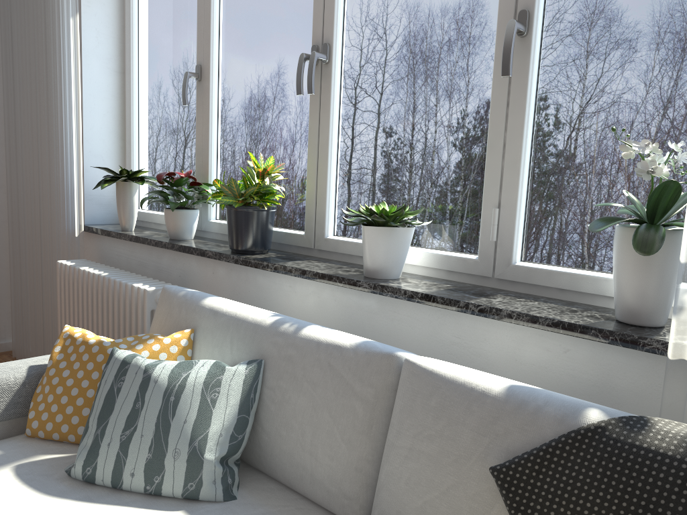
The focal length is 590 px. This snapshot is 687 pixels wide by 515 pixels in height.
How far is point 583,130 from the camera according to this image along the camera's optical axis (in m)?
1.58

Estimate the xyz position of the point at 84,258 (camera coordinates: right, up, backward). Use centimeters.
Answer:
(-132, 5, -304)

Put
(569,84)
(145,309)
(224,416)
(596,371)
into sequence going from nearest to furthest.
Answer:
(596,371) < (224,416) < (569,84) < (145,309)

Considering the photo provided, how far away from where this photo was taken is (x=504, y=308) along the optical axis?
147 centimetres

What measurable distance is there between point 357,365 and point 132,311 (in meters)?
1.31

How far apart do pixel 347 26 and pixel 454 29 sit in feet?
1.50

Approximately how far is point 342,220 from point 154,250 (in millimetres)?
957

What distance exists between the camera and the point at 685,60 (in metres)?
1.41

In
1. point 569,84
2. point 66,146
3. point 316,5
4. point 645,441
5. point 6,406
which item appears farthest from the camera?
point 66,146

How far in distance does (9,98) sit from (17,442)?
103 inches

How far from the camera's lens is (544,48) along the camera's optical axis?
1638mm

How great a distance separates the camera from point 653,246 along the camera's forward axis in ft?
4.06

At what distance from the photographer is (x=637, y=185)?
4.92 feet

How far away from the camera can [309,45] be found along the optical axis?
2.26 m

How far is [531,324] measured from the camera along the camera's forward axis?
142 centimetres

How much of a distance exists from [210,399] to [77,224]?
1.91 m

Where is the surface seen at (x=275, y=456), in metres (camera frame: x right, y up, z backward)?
(-0.17, -0.48, -1.50)

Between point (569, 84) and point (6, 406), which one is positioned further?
point (6, 406)

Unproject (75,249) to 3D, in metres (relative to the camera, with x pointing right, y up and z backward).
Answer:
(-1.38, 0.10, -3.06)

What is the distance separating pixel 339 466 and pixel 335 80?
1372 millimetres

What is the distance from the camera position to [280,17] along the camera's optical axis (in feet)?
7.72

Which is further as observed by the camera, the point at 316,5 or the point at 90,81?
the point at 90,81

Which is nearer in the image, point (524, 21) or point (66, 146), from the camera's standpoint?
point (524, 21)
